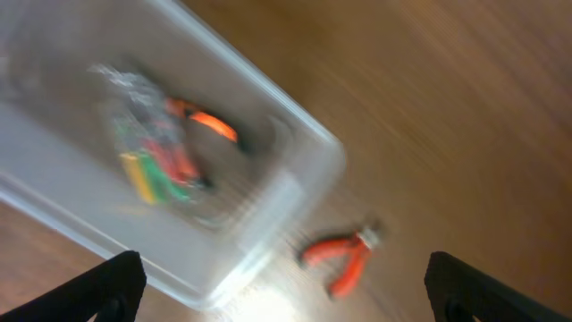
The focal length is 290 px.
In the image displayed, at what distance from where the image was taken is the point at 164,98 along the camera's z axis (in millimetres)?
297

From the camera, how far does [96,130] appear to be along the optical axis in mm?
299

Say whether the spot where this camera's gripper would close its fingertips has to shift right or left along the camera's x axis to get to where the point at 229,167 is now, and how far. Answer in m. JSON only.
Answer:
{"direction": "left", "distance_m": 0.059}

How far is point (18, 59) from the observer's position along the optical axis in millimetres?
280

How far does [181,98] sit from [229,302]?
249 mm

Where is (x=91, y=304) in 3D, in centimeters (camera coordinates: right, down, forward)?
(-4.8, 3.6, 7.1)

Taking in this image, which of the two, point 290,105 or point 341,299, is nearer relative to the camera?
point 290,105

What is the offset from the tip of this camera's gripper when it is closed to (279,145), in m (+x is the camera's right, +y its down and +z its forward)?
(-0.004, -0.051, 0.222)

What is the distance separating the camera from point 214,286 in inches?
13.75

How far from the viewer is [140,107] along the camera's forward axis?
0.976 ft

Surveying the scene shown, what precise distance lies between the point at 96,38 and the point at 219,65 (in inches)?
4.74

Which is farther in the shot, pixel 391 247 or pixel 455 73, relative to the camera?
pixel 391 247

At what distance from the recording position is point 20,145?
0.297 metres

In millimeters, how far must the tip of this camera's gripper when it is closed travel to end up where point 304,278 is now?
285

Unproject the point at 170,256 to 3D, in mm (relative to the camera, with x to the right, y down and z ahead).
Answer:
(-132, 112, 337)

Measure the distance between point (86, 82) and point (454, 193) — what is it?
424 mm

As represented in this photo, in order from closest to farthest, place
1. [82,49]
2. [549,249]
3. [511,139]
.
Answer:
[82,49] < [511,139] < [549,249]

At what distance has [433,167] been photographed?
0.337 m

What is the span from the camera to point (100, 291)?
7.4 cm

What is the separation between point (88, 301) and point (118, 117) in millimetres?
271

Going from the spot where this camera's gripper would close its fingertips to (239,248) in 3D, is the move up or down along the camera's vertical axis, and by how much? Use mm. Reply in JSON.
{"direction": "down", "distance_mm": 69}

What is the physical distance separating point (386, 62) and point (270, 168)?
169mm

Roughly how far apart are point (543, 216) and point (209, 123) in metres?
0.423

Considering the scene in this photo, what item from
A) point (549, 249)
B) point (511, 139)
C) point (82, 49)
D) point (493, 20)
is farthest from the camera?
point (549, 249)

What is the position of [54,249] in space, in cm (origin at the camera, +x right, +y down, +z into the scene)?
(-25.9, 10.2, 32.5)

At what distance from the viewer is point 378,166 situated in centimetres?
33.1
